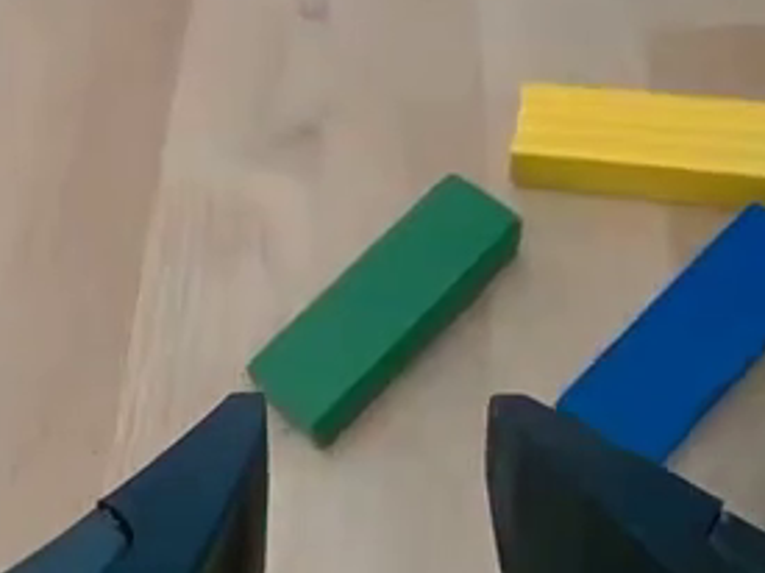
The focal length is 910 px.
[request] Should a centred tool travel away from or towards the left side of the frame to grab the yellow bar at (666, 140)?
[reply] away from
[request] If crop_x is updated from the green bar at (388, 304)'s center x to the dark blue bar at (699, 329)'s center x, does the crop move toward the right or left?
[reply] right
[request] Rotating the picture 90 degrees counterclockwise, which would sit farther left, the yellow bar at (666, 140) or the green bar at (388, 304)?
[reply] the yellow bar
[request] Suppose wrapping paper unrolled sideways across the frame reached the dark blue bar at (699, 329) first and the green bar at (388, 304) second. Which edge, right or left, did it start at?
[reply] right
